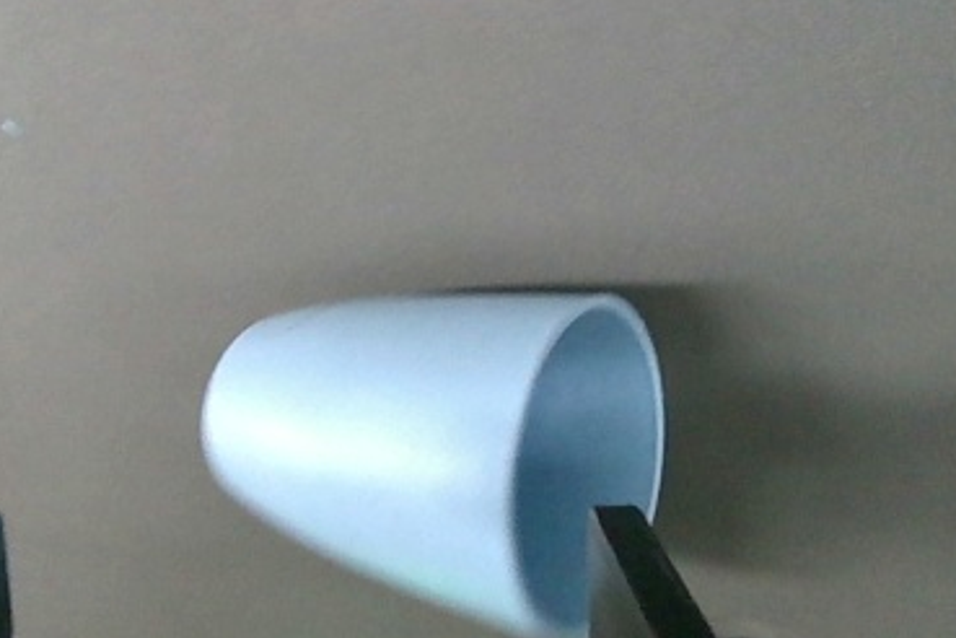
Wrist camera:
1. how much do i slide the jaws over and up or down so they're lined up on the cup seen at (361, 431)
In centimeters, please.
right 0.9 cm and up 0.3 cm
2. How far into the scene is the cup seen at (361, 431), counting from the camera, in centimeters?
22.8 cm
